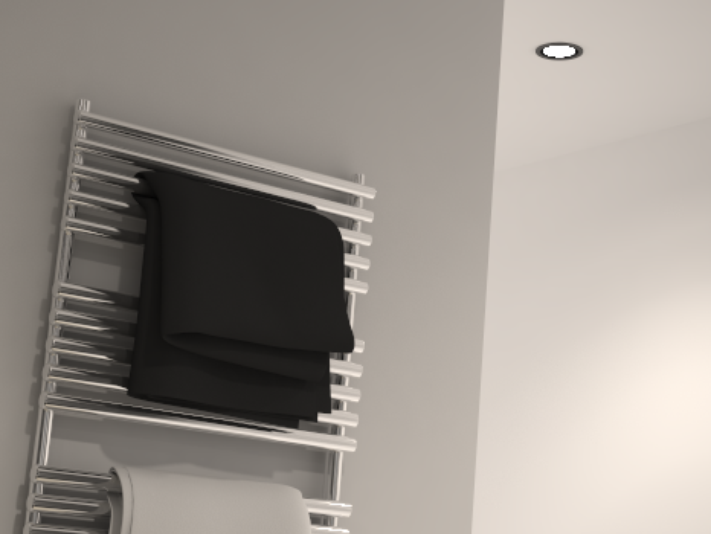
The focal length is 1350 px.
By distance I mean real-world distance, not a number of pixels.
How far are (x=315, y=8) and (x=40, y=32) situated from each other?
0.45 metres

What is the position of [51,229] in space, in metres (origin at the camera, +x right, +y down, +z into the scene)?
(-0.39, -0.05, 1.69)

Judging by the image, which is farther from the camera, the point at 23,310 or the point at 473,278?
the point at 473,278

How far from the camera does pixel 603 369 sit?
3.67 meters

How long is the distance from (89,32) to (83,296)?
0.36 meters

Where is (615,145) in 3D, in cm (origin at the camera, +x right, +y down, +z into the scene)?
(70, -33, 379)

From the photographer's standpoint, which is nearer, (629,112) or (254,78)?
(254,78)

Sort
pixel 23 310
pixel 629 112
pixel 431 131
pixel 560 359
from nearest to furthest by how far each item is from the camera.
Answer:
pixel 23 310, pixel 431 131, pixel 629 112, pixel 560 359

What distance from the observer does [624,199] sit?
373 centimetres

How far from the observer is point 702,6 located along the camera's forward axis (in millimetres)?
2875

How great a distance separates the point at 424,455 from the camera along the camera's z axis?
79.0 inches

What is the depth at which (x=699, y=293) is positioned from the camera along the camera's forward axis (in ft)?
11.4

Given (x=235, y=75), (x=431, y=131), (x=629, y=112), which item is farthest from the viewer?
(x=629, y=112)

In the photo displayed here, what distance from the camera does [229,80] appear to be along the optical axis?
1876mm

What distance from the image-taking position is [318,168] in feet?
6.40

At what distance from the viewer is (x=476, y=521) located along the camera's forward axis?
395 centimetres

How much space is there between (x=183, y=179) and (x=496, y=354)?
241cm

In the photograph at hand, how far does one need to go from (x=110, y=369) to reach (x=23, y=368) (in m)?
0.12

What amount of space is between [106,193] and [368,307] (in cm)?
44

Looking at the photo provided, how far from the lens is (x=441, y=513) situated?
2013 millimetres

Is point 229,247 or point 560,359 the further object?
point 560,359

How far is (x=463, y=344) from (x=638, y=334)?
5.33 feet

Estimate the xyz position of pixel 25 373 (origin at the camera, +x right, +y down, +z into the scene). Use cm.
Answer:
(-41, 13, 164)
